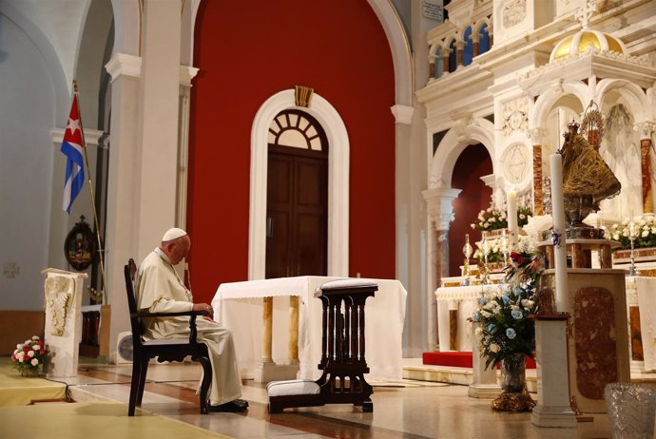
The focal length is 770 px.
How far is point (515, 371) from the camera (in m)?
5.008
